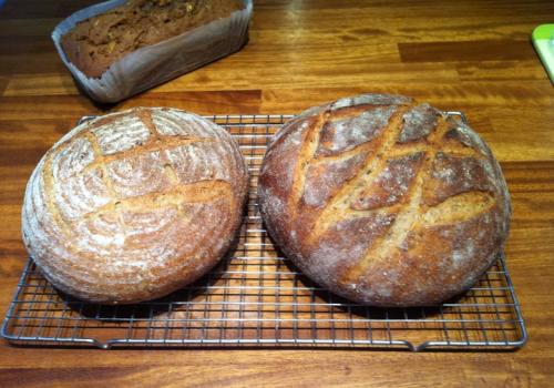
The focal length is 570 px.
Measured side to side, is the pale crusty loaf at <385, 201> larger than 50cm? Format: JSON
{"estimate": false}
